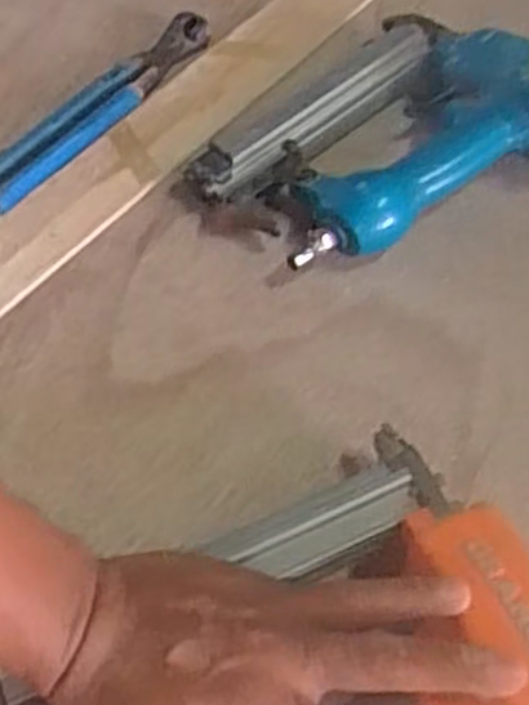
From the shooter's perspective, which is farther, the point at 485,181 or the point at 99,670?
the point at 485,181

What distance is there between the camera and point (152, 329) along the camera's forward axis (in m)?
0.539

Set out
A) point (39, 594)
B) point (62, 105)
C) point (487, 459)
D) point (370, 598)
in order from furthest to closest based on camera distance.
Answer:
point (62, 105) → point (487, 459) → point (370, 598) → point (39, 594)

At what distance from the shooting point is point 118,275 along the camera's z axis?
1.840 ft

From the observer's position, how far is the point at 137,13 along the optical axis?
0.705m

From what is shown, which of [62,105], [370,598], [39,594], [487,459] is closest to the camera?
[39,594]

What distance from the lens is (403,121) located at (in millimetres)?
623

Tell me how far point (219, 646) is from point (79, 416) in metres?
0.182

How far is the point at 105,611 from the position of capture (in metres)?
0.364

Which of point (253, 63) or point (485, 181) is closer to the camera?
point (485, 181)

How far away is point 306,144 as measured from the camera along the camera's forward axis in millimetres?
597

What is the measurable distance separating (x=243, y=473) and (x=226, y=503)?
19 millimetres

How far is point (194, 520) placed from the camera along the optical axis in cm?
47.0

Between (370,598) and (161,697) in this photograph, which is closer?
(161,697)

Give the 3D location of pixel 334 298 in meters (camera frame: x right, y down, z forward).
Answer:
(0.040, -0.031, 0.549)

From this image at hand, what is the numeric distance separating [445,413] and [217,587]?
17.5cm

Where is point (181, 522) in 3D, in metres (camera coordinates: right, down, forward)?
(-0.041, 0.083, 0.469)

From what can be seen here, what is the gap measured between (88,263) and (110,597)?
24.9 centimetres

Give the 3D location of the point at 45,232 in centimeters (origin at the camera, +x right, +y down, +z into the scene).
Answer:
(-13.4, -7.3, 57.3)

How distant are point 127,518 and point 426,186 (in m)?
0.256

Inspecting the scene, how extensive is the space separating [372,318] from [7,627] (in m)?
0.281

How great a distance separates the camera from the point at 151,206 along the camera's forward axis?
591mm

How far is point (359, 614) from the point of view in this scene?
1.244ft
